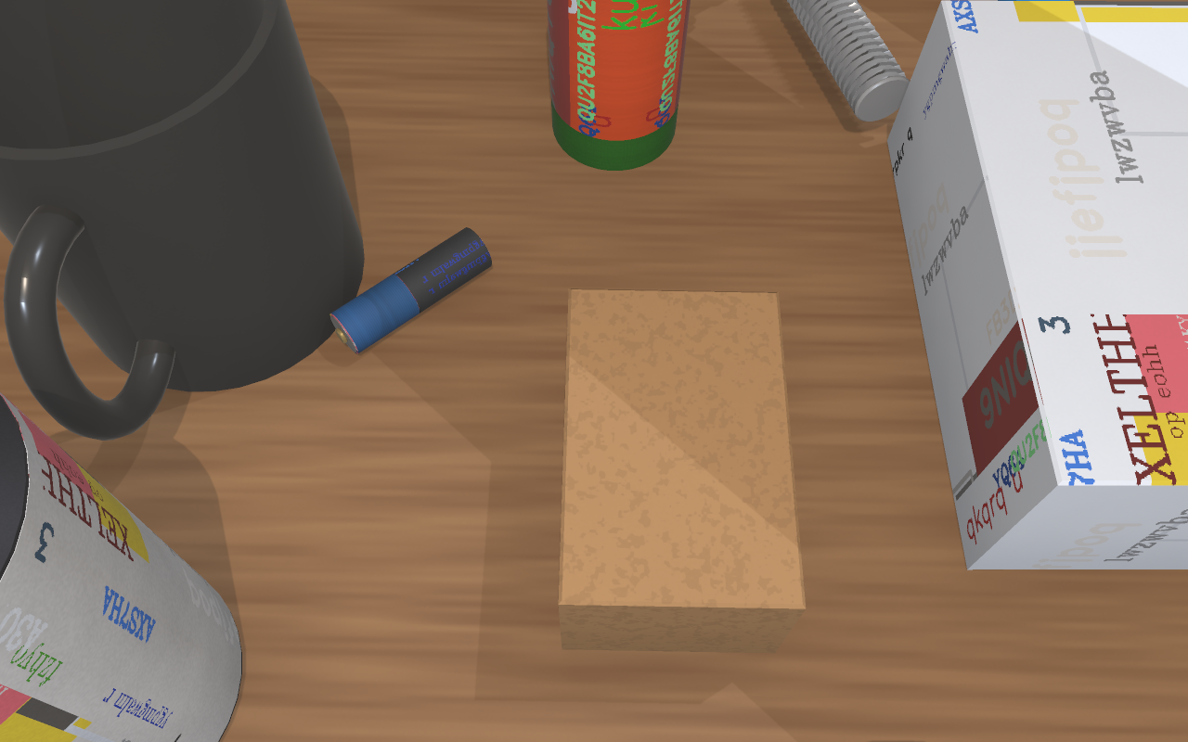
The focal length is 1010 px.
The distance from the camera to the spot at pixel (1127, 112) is 273 mm.
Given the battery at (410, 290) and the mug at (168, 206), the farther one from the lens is the battery.
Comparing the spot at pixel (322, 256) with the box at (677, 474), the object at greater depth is the spot at pixel (322, 256).
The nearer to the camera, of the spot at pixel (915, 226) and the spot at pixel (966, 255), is the spot at pixel (966, 255).
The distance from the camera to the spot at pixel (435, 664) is 261 mm.
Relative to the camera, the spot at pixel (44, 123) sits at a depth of 283 mm.
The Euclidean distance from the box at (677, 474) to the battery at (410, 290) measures 107 mm.
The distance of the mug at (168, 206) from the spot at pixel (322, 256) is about 58 mm.
